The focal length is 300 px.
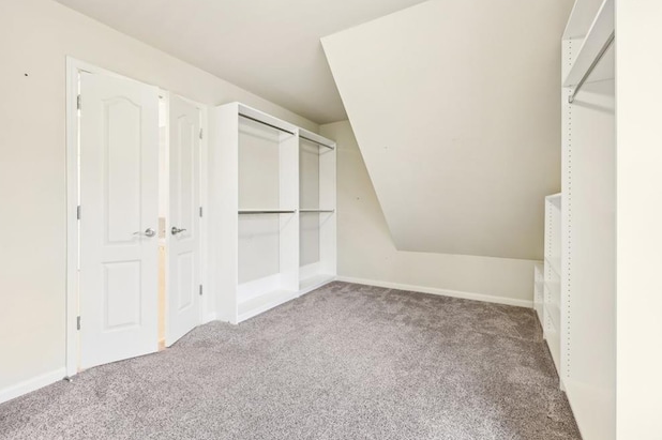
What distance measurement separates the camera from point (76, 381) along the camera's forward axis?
1952 millimetres

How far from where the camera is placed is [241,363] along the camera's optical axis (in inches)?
84.5

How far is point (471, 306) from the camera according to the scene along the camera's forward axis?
11.3 feet

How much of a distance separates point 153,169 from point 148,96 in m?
0.56

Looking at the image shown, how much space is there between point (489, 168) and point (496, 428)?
2.05 meters

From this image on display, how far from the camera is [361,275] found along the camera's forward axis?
447cm

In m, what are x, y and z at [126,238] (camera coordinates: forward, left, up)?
(2.27, 1.53, -0.14)

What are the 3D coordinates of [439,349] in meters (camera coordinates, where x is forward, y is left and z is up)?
(2.36, -0.85, -1.01)

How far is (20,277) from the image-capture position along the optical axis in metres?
1.83

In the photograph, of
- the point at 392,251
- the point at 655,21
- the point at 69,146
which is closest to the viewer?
the point at 655,21

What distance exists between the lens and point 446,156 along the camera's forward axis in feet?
9.07

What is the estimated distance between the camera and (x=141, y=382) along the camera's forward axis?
192 cm

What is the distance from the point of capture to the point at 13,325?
1801 millimetres

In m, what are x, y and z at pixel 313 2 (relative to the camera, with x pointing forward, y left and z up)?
(1.93, 0.11, 1.40)

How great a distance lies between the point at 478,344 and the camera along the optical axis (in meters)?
2.46

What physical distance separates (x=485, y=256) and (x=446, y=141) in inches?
70.6

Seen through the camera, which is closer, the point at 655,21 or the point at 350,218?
the point at 655,21

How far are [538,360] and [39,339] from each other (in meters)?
3.35

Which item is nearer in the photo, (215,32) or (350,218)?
(215,32)

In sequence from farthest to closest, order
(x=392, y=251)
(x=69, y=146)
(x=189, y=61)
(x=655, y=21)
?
(x=392, y=251) > (x=189, y=61) > (x=69, y=146) > (x=655, y=21)

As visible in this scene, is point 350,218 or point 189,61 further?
point 350,218

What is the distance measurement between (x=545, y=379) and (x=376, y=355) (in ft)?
3.54

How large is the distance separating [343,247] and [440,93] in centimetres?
273
